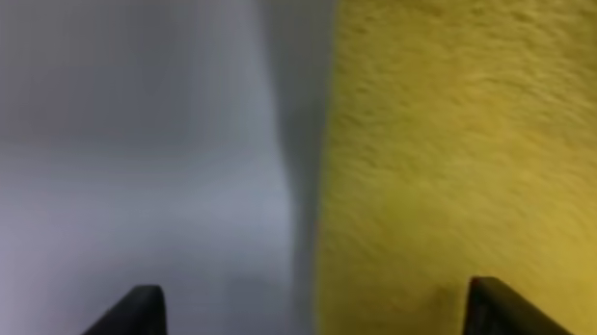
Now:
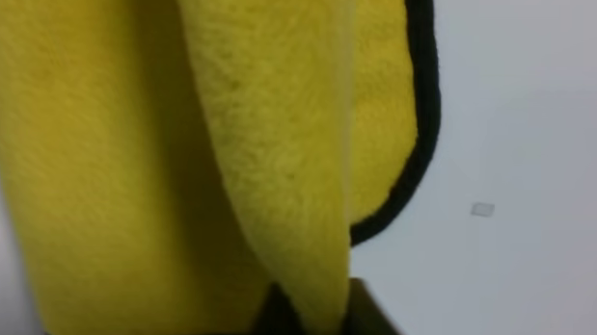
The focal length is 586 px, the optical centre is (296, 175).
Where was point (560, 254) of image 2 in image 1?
out of view
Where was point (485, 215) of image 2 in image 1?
out of view
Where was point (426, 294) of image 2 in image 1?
out of view
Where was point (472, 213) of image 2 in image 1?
out of view
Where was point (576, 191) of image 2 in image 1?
out of view
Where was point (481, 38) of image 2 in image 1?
out of view
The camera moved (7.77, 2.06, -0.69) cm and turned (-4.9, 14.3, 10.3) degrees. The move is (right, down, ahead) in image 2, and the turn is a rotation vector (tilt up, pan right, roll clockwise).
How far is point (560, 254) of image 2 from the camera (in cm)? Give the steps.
In image 1: out of view, so can't triangulate
Estimated depth ≈ 25.1 cm
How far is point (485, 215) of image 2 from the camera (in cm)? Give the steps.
In image 1: out of view, so can't triangulate
Estimated depth ≈ 23.0 cm
